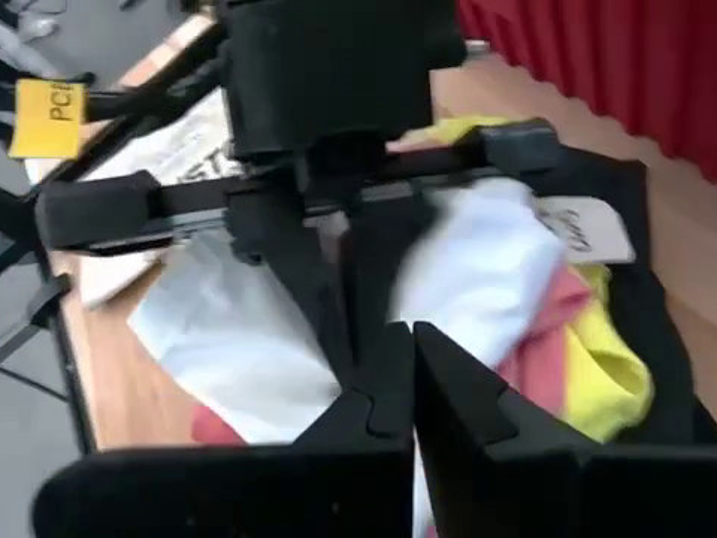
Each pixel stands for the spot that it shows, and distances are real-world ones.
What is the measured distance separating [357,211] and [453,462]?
117mm

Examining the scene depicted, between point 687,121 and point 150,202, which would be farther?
point 687,121

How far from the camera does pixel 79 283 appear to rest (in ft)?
1.687

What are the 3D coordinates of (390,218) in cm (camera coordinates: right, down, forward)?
(1.2, -1.9, 18.0)

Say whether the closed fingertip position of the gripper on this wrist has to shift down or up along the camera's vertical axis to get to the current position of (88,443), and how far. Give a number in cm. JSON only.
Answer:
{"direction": "down", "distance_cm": 13.2}

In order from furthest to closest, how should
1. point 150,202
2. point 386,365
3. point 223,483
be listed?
point 150,202
point 386,365
point 223,483

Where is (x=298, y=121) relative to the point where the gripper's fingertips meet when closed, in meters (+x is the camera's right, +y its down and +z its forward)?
(-0.030, -0.058, 0.021)

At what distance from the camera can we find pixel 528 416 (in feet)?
0.213

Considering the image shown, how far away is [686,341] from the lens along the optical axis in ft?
0.922

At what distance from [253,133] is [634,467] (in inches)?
4.99

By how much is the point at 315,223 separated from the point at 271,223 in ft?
0.058

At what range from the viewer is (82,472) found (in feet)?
0.117

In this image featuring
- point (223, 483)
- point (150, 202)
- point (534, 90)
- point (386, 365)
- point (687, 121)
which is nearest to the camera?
point (223, 483)

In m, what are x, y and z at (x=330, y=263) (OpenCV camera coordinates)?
(-0.010, -0.002, 0.177)

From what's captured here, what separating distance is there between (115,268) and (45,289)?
11.5cm

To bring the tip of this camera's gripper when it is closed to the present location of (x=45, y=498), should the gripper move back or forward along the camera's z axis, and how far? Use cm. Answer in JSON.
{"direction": "back", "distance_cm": 7.2}

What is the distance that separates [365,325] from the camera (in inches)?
7.01

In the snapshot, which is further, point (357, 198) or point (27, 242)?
point (27, 242)

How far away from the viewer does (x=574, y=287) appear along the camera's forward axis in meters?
0.180

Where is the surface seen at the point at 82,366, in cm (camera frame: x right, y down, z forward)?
(-26.3, 9.4, 46.9)

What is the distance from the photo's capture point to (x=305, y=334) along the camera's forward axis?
185 millimetres

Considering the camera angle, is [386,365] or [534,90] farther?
[534,90]

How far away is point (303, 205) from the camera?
0.576 ft

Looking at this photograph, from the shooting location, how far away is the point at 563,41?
34.2 centimetres

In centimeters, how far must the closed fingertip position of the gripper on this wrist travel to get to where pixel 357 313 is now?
7.1

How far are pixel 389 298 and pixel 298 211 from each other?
1.81 inches

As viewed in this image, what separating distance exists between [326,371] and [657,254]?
24.4 cm
